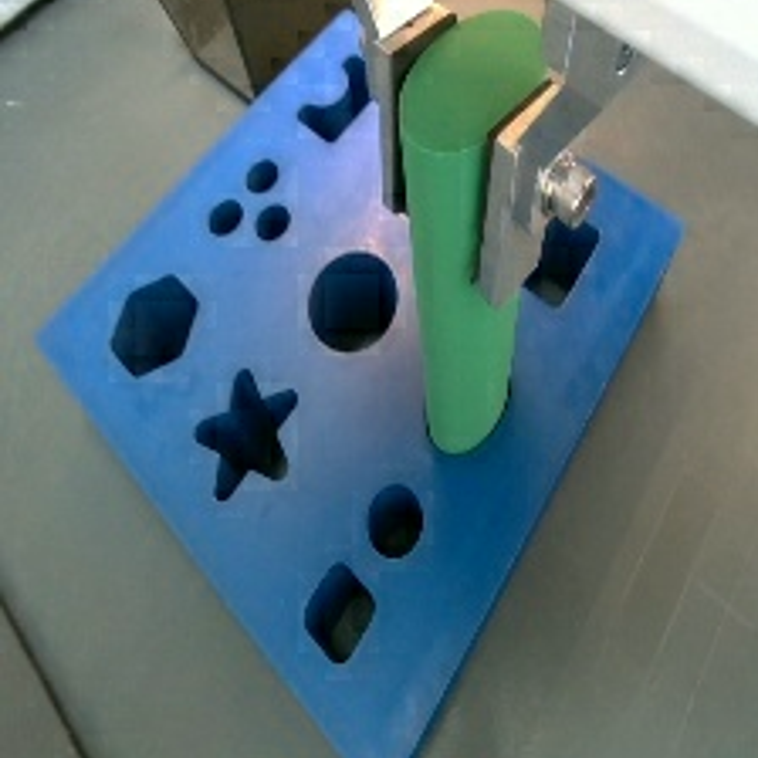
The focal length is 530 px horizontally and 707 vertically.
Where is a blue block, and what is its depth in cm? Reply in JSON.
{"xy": [367, 566], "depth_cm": 20.7}
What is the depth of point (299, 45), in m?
0.371
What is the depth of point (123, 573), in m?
0.260
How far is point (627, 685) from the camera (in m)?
0.229
